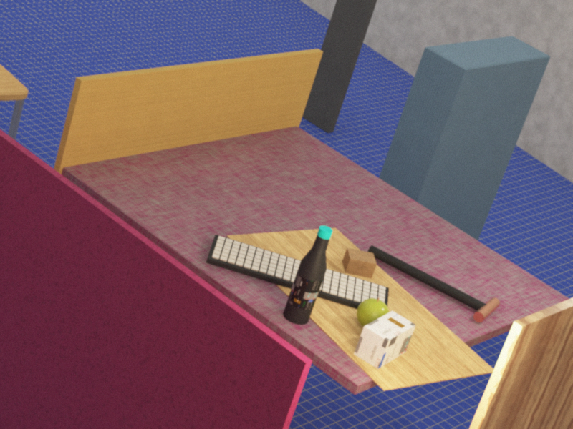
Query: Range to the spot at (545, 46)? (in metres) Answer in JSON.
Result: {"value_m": 6.82}
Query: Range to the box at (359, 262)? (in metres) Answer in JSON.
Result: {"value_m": 3.51}
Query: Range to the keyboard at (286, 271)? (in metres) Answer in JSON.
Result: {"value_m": 3.40}
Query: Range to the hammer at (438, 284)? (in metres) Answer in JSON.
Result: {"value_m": 3.56}
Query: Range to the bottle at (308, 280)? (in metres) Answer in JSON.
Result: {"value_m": 3.19}
